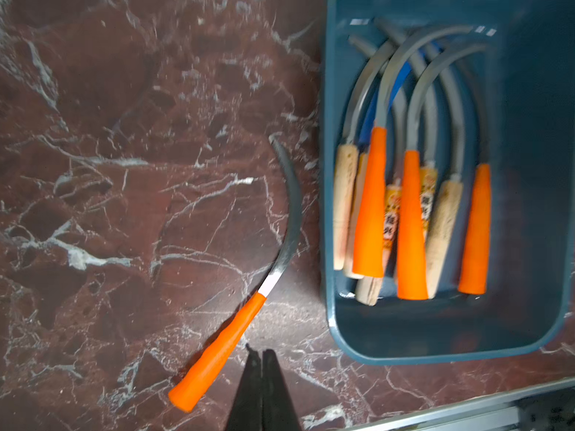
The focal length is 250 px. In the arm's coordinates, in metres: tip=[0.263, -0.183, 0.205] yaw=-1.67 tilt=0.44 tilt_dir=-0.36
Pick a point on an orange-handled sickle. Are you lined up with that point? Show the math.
Orange-handled sickle: at (184, 396)
Where the gripper would land: (241, 259)
Gap right in the image ≈ -0.065 m
Gap up in the image ≈ -0.136 m
Image right, in the arm's axes = (cos(yaw), sin(yaw)) = (cos(-1.67), sin(-1.67)) = (-0.099, -0.995)
Image up, in the arm's axes = (-sin(yaw), cos(yaw)) = (0.995, -0.099)
Move = gap right × image right + gap up × image up = -0.065 × (-0.099, -0.995) + (-0.136) × (0.995, -0.099) = (-0.129, 0.078) m
Goal = tip + move = (0.263, -0.183) + (-0.129, 0.078) = (0.134, -0.105) m
Distance to move = √((-0.129)² + 0.078²) = 0.151 m
Lined up (within 0.02 m)? 0.151 ≥ 0.02, so no
